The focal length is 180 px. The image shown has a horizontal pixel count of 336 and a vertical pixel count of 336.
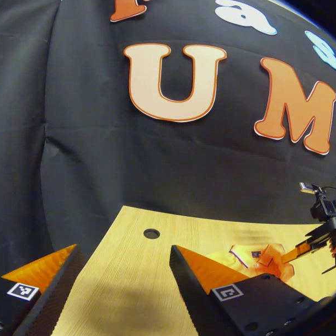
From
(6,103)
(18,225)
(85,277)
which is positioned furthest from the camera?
(18,225)

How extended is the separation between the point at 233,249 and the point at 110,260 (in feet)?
0.791

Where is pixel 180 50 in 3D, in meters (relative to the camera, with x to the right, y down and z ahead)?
(0.051, -0.325, 0.345)

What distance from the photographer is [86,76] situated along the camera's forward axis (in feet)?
1.366

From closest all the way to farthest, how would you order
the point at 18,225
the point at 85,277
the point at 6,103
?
the point at 85,277
the point at 6,103
the point at 18,225

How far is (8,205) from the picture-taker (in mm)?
366

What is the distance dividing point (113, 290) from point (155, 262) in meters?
0.095

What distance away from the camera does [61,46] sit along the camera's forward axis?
362mm

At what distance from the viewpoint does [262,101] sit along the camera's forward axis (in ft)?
1.220

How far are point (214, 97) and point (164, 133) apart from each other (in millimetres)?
165

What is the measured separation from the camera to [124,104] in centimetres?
43.3

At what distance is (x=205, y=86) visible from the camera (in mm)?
375

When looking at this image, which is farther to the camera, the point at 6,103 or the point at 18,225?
the point at 18,225

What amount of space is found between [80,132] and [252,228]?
1.889 feet

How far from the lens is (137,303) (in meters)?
0.175

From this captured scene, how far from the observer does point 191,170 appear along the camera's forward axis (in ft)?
1.564

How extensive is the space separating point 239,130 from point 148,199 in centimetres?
34.0

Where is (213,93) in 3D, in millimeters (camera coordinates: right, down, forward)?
(117, -198, 379)

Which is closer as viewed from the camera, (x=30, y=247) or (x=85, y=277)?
(x=85, y=277)

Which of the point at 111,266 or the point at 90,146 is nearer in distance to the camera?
the point at 111,266

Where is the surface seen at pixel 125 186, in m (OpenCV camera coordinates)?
(-0.130, 0.063, 0.524)

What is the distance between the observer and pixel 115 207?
0.547 meters

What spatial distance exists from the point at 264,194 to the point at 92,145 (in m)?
0.542
